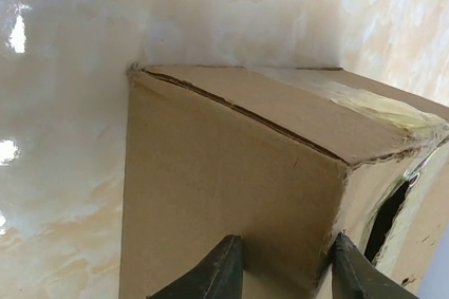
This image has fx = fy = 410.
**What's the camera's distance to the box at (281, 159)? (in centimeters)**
Roughly 12.6 centimetres from the viewpoint.

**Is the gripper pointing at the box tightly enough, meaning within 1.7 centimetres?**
no

